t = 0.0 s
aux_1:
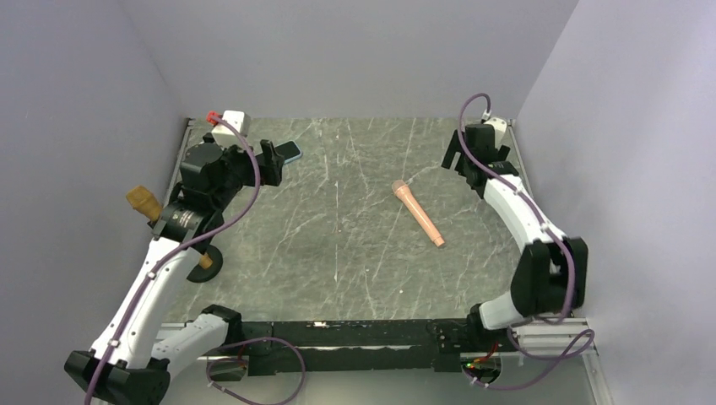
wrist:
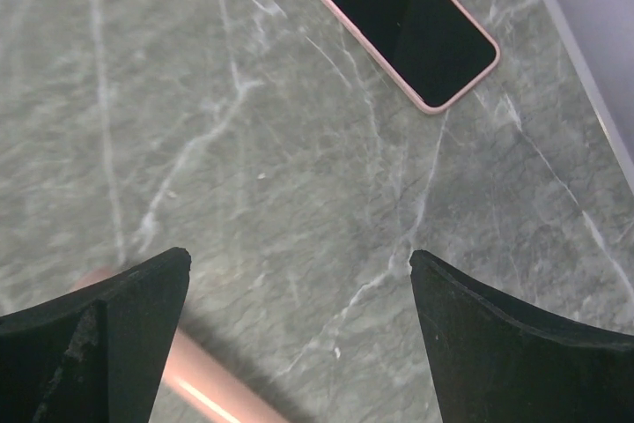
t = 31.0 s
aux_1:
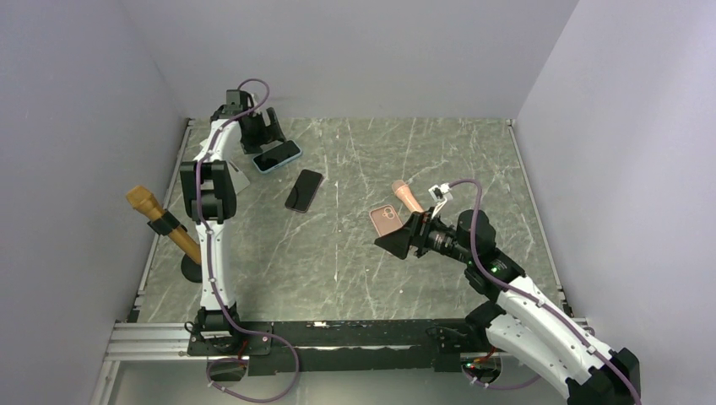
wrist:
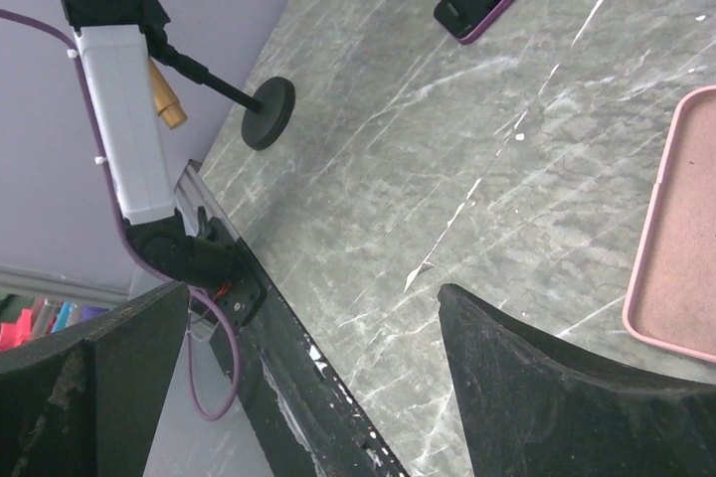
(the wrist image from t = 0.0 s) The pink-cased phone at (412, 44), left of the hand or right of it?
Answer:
right
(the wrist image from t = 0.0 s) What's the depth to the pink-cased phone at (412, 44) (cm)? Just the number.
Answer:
29.7
